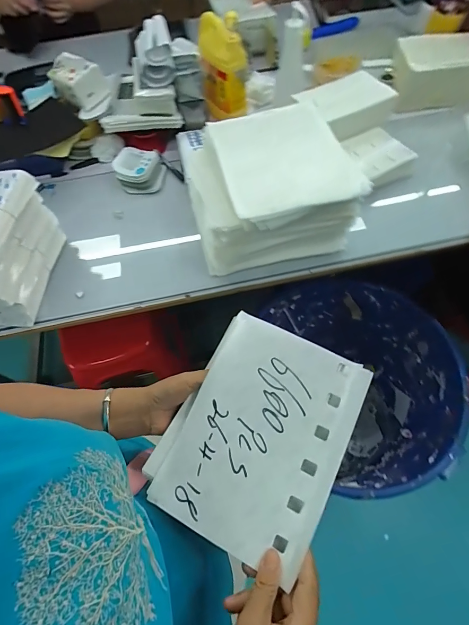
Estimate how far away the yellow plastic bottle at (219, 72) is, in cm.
81.0
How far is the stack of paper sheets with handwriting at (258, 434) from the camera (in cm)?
37.1
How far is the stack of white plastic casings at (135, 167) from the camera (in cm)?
83.7
